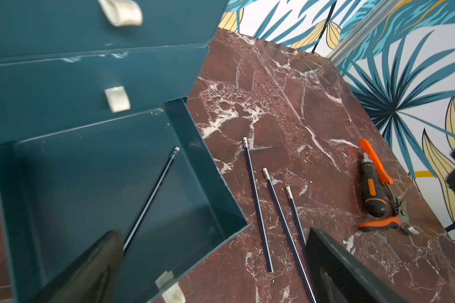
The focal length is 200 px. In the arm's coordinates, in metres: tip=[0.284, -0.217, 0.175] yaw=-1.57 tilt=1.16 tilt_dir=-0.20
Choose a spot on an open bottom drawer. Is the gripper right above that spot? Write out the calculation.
Open bottom drawer: at (201, 170)
Spot straight below the gripper: (151, 263)
Error right in the image ≈ 0.042 m
Error up in the image ≈ 0.098 m
Image right, in the arm's axes = (cos(yaw), sin(yaw)) = (cos(-1.57), sin(-1.57)) = (0.001, -1.000)
Image up, in the arm's axes = (-sin(yaw), cos(yaw)) = (1.000, 0.001)
Move = error right × image right + error up × image up = 0.042 × (0.001, -1.000) + 0.098 × (1.000, 0.001) = (0.098, -0.042) m
New position = tip + move = (0.284, -0.217) + (0.098, -0.042) = (0.382, -0.259) m
Distance to move = √(0.098² + (-0.042)²) = 0.107 m
Lined up (within 0.02 m)? 0.107 ≥ 0.02, so no
